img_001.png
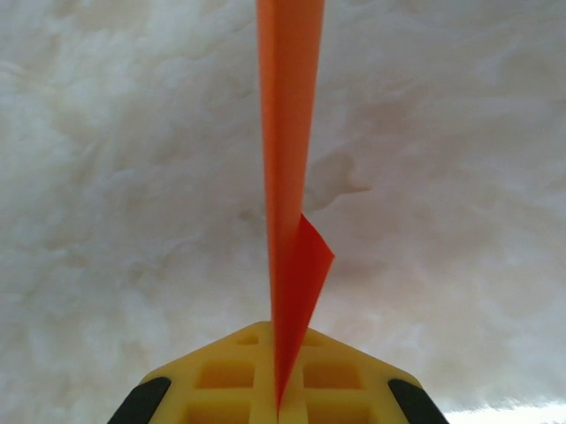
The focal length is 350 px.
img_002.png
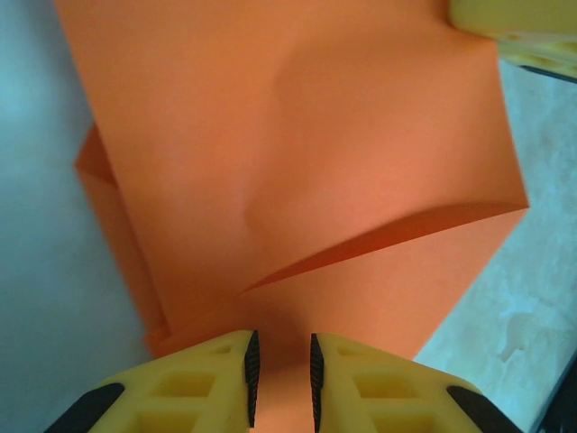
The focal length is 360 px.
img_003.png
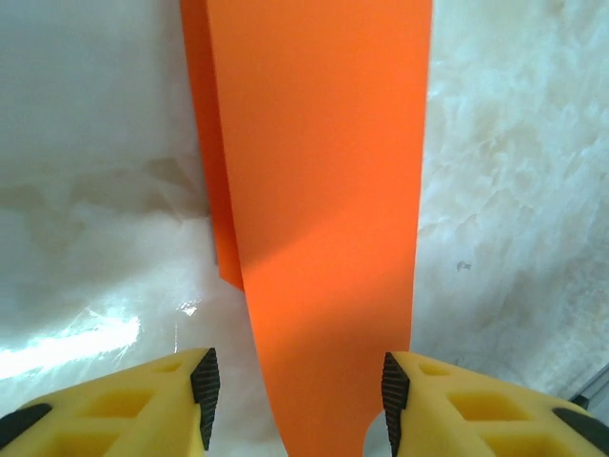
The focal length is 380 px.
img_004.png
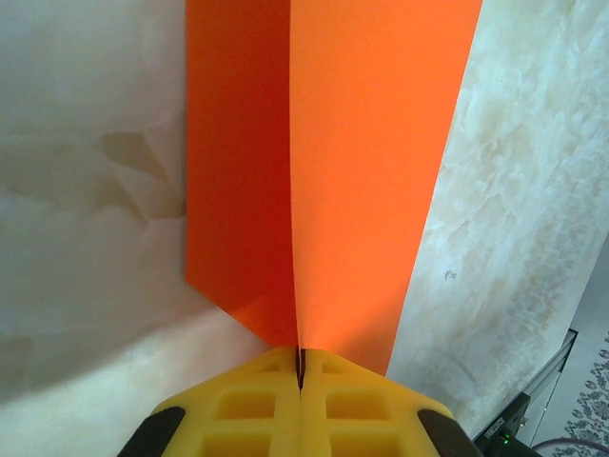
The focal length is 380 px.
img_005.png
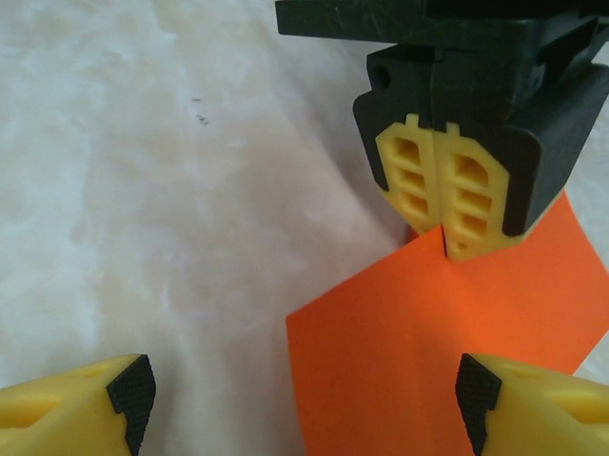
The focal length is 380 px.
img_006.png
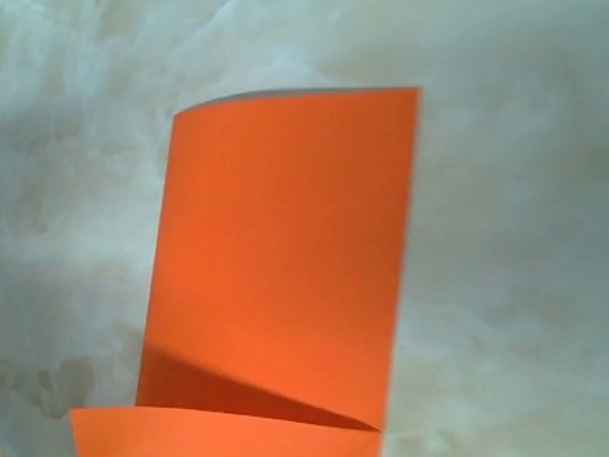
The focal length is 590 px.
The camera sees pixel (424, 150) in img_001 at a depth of 18 centimeters.
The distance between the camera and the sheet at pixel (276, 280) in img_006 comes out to 19 centimeters.
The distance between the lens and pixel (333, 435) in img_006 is 17 centimeters.
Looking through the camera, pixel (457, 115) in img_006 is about 17 centimeters away.
